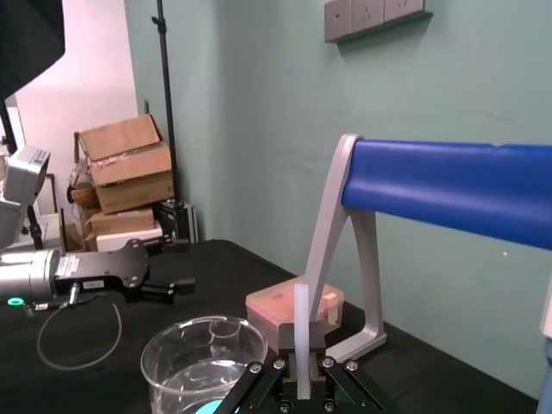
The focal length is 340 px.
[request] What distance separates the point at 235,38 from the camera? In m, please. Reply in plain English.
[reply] Seen from the camera, the point at 235,38 lies at a depth of 1.191 meters.
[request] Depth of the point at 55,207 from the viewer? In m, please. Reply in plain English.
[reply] From the lens, the point at 55,207 is about 2.232 meters away.
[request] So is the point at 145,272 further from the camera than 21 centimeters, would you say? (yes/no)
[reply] Yes
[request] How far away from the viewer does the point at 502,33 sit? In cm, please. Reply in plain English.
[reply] The point at 502,33 appears at a camera distance of 54.8 centimeters.
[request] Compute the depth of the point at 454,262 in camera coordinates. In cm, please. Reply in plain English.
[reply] The distance between the lens and the point at 454,262 is 69.0 centimeters.
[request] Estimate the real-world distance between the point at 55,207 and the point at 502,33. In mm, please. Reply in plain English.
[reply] The point at 502,33 lies at a distance from the point at 55,207 of about 2512 millimeters.
